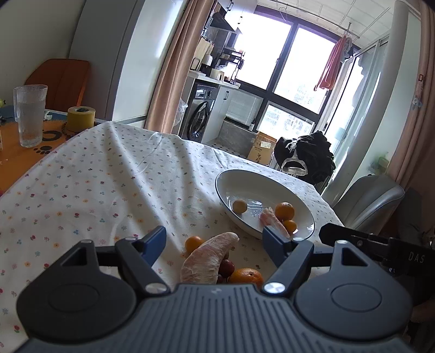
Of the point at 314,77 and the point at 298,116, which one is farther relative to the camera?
the point at 298,116

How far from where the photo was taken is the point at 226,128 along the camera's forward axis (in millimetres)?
2884

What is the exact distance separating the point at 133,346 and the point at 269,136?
277.2 cm

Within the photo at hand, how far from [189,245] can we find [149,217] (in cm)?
7.0

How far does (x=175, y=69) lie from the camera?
1.124 metres

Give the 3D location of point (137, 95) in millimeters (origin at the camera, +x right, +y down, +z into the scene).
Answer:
(-437, -482, 1001)

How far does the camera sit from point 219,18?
1.521 metres

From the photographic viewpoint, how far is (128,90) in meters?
0.920

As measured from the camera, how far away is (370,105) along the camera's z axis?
3.291 ft

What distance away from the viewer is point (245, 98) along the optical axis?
2.754 meters

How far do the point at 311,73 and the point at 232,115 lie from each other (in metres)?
1.337

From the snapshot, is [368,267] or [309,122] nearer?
[368,267]

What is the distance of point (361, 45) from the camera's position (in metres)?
1.622

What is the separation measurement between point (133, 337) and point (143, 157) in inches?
16.36

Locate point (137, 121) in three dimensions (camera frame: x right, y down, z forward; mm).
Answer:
(-474, -358, 1125)

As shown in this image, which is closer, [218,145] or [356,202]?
[356,202]

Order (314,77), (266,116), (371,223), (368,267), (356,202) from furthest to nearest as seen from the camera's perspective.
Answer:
(266,116)
(314,77)
(356,202)
(371,223)
(368,267)

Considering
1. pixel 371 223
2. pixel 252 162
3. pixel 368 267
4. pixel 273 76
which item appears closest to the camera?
pixel 368 267

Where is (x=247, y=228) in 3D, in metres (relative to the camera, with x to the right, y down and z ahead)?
(0.048, 0.071, 0.294)

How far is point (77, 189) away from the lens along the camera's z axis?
258 mm

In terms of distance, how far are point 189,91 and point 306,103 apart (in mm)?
1780

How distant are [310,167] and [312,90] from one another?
176.4 cm

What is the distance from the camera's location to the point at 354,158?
1145mm
